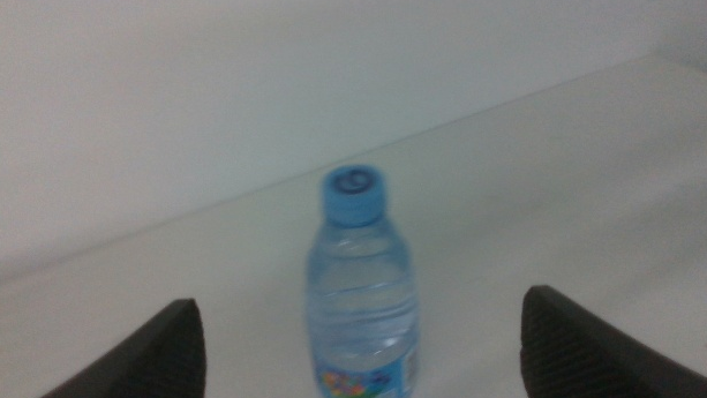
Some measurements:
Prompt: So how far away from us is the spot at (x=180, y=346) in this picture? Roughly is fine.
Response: 103 millimeters from the camera.

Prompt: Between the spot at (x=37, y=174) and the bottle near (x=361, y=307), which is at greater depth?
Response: The spot at (x=37, y=174), it's more distant.

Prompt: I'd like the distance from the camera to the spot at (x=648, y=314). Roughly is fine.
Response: It's about 382 millimeters away.

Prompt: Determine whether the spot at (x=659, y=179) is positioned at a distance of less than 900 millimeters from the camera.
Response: yes

